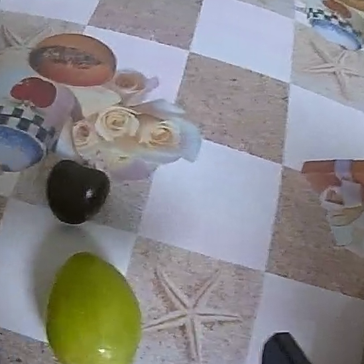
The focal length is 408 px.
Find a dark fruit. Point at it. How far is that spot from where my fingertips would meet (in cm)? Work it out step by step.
Where the fingertips would meet: pixel (125, 330), depth ≈ 13.1 cm
Dark fruit: pixel (77, 191), depth ≈ 17.9 cm
Ahead = object depth - fingertip depth = 17.9 - 13.1 = 4.8 cm
Right of the fingertips ≈ -2.1 cm
Down from the fingertips ≈ -4.9 cm
Distance = sqrt(ahead^2 + right^2 + down^2) = sqrt(4.8^2 + (-2.1)^2 + (-4.9)^2) = 7.2 cm
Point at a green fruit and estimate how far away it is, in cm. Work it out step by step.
Pixel: (93, 315)
Edges: (45, 326), (138, 304)
Size in pixels = sqrt((138 - 45)^2 + (326 - 304)^2) = 96 px
True size ≈ 3.8 cm
Depth = focal length * true size / size in pixels = 408 * 3.8 / 96 = 16.1 cm
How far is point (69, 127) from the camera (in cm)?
21.0
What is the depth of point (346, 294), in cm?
19.0
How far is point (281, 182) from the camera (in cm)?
20.8
